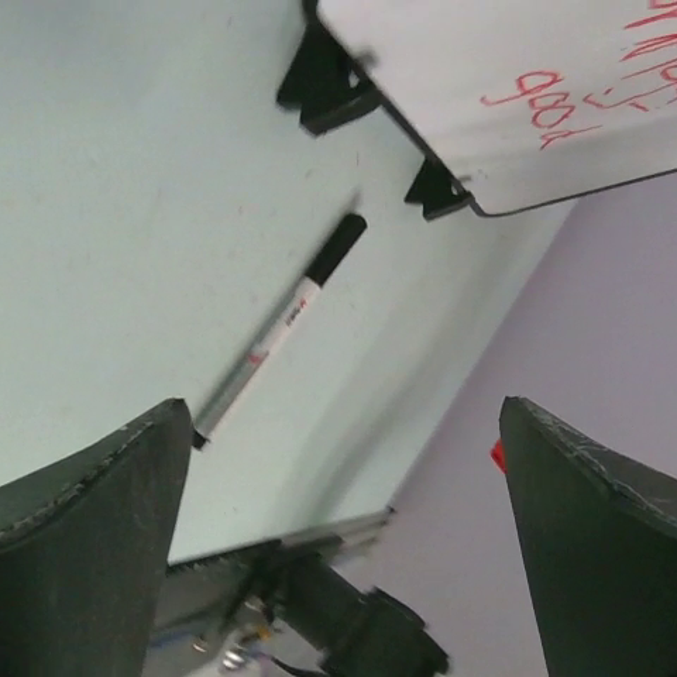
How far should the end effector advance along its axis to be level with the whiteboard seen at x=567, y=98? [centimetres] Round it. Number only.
17
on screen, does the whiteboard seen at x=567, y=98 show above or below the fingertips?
above
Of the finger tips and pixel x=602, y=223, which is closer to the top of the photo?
pixel x=602, y=223
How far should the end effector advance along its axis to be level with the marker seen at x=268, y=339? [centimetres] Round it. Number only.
11
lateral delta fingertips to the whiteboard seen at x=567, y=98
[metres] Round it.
0.10 right
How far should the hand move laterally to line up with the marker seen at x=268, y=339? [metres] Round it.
0.04 left
